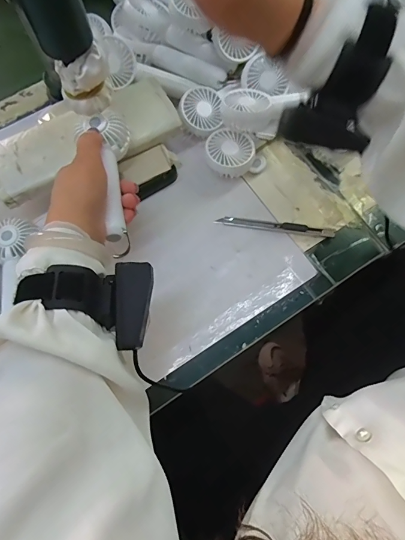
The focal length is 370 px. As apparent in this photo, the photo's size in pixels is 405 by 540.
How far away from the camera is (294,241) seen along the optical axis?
16.60 inches

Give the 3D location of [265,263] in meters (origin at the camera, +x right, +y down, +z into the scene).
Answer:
(0.071, -0.007, 0.416)

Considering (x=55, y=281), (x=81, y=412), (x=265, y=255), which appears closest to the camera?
(x=81, y=412)

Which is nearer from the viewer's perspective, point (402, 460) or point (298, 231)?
point (402, 460)

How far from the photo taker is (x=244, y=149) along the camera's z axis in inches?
16.81

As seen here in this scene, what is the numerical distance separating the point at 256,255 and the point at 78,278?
0.212 metres

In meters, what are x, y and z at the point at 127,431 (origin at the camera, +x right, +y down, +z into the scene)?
(-0.053, 0.114, 0.259)

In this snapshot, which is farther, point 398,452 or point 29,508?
point 398,452

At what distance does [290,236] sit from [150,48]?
11.41 inches

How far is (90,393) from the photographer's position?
0.825 ft

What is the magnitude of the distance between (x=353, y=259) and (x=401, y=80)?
0.208 meters

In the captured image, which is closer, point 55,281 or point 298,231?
point 55,281

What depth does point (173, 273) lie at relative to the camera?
40.7cm

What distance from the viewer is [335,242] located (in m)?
0.420

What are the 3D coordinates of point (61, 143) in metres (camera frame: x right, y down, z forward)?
(-0.158, -0.141, 0.412)

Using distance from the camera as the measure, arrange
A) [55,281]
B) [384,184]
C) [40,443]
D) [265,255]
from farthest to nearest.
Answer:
[265,255] → [384,184] → [55,281] → [40,443]

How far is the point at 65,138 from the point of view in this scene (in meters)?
0.413

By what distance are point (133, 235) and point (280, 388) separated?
1.978 ft

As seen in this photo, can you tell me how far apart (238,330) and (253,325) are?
18mm

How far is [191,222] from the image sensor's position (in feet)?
1.399

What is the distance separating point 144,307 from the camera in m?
0.304

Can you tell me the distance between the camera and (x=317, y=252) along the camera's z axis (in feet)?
1.371

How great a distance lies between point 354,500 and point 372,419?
0.199 ft
